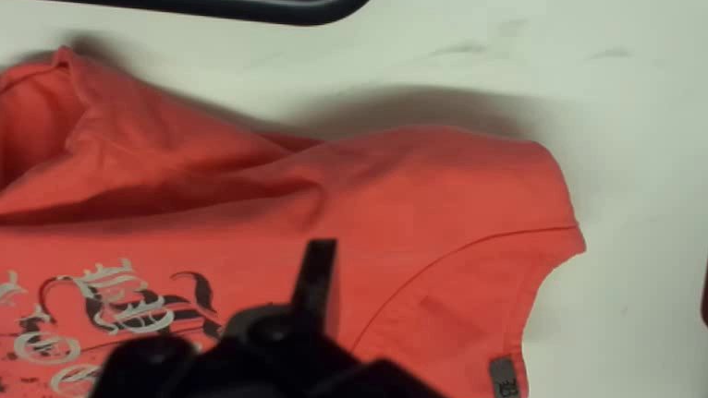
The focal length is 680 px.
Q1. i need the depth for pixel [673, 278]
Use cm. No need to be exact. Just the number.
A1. 36

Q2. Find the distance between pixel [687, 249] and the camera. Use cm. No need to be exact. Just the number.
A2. 36

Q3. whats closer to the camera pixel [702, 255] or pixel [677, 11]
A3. pixel [677, 11]

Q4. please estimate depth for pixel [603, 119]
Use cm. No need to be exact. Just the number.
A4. 32

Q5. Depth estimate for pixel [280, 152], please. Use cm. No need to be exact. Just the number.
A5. 30

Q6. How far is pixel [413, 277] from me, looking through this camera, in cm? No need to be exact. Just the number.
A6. 33

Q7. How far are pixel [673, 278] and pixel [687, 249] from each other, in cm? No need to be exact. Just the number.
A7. 2

